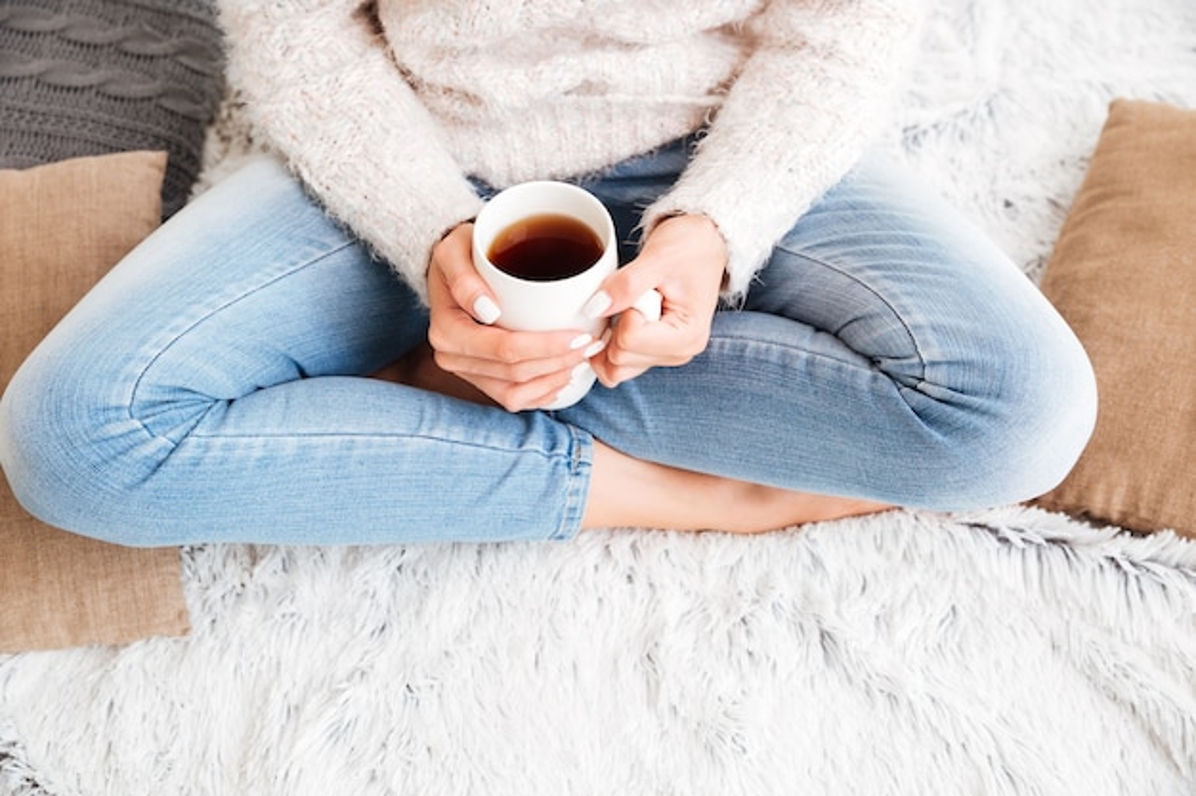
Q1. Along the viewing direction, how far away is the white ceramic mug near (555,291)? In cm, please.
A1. That's 74.2 cm.

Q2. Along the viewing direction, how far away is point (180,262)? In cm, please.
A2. That's 88.1 cm.

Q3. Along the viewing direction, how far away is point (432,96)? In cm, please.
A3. That's 90.8 cm.

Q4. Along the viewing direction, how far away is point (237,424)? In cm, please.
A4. That's 86.0 cm.

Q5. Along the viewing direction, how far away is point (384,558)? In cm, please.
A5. That's 95.9 cm.

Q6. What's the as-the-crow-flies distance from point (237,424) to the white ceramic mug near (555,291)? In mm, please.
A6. 248 mm

